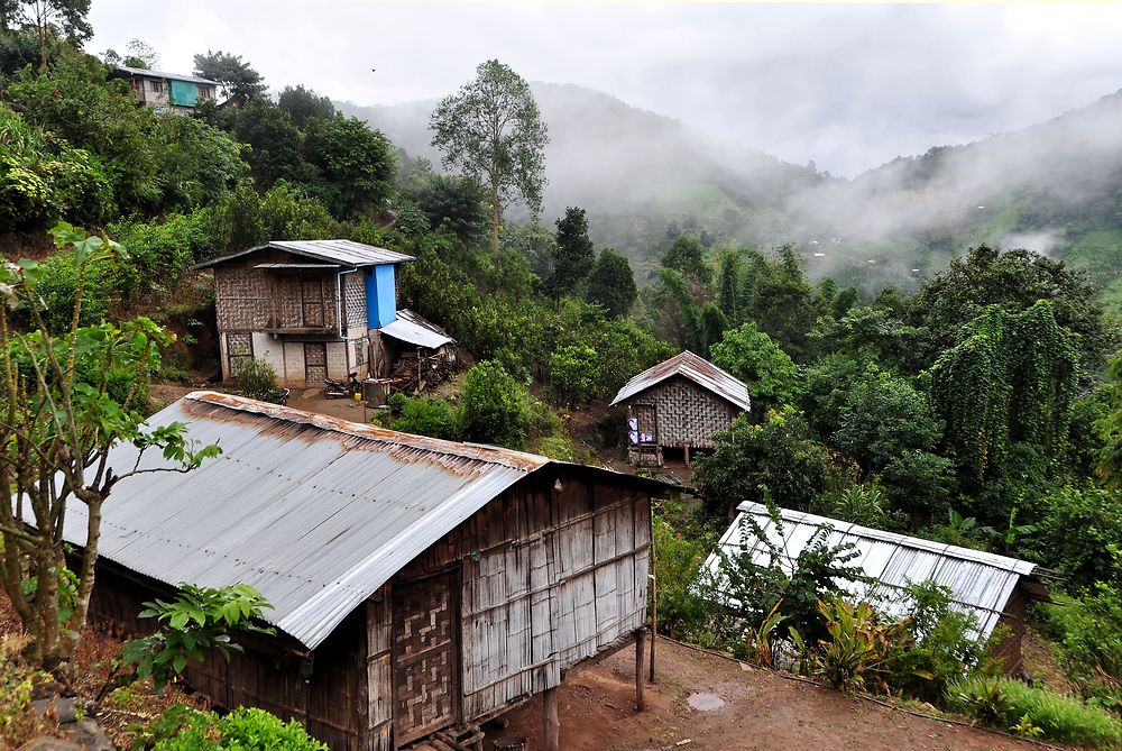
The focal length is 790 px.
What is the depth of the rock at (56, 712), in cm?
500.8
